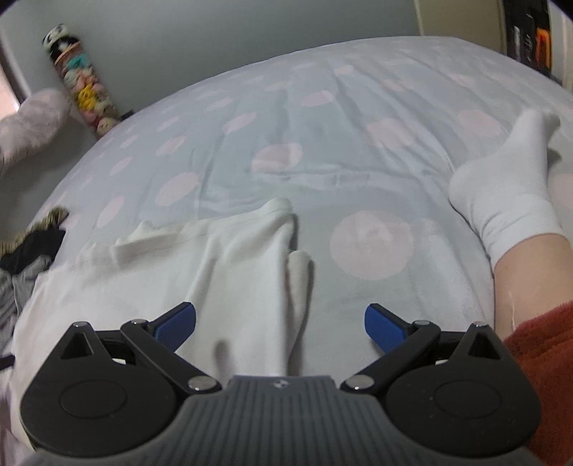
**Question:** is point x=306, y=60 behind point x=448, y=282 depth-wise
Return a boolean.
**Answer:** True

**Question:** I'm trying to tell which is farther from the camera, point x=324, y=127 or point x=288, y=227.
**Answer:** Point x=324, y=127 is deeper.

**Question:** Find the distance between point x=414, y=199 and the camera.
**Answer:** Point x=414, y=199 sits about 8.9 inches away.

